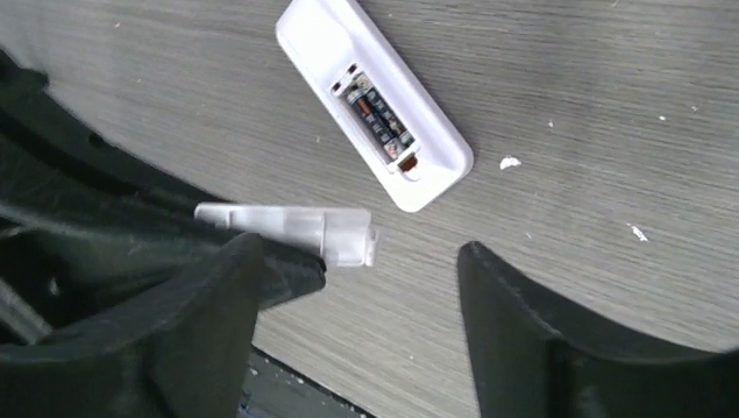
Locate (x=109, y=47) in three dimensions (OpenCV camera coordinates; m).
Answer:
(-0.206, -0.129, 0.393)

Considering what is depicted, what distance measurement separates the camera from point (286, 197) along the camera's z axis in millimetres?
333

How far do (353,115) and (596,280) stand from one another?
14.5 centimetres

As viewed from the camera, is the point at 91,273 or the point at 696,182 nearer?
the point at 91,273

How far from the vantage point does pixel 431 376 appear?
1.009 ft

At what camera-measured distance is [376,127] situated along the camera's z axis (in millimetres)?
259

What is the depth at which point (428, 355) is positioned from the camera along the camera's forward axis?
0.998 ft

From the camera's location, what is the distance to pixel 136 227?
14.4cm

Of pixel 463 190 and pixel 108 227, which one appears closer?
pixel 108 227

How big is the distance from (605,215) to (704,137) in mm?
51

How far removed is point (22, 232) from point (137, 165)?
0.037 m

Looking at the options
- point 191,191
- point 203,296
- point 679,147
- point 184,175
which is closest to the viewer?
point 203,296

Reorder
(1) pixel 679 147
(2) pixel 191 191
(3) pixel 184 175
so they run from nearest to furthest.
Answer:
(2) pixel 191 191 → (1) pixel 679 147 → (3) pixel 184 175

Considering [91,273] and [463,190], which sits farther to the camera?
[463,190]

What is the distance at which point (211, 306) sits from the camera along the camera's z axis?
0.101 m

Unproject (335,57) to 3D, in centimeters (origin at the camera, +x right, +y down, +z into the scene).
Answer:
(-1.8, -7.9, 25.9)

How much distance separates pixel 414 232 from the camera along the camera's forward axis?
0.286 meters

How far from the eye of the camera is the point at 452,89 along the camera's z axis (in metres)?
0.251

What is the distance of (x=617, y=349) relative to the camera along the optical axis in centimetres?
6.5

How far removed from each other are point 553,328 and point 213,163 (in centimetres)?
32.1

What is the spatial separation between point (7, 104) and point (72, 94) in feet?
1.150

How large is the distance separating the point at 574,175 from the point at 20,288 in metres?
0.216

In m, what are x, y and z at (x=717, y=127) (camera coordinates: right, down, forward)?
(0.138, -0.032, 0.197)
